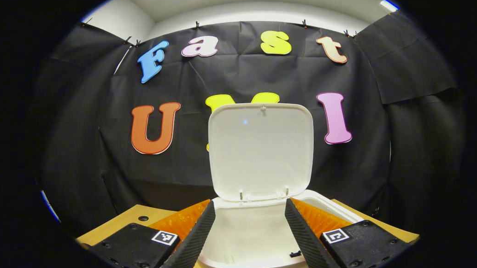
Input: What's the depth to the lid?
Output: 237 millimetres from the camera.
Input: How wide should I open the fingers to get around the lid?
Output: About 181 millimetres.
